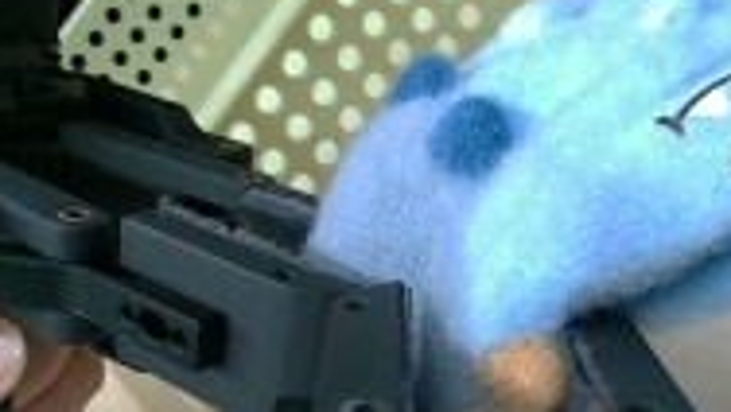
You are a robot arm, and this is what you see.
Input: How far away does the glove located at (x=705, y=130) sit from the point where this was shot, in m?
Output: around 0.087 m
Input: how about pixel (x=149, y=99), is it farther than 0.5 m from the camera
Return a boolean.
Output: false
Input: closest to cam between pixel (x=581, y=157) and pixel (x=219, y=184)?
Output: pixel (x=581, y=157)
Input: Say which is nearer to the lens: pixel (x=522, y=87) or pixel (x=211, y=29).
Output: pixel (x=522, y=87)
Input: From the camera, how far is pixel (x=208, y=235), in m?
Output: around 0.125 m
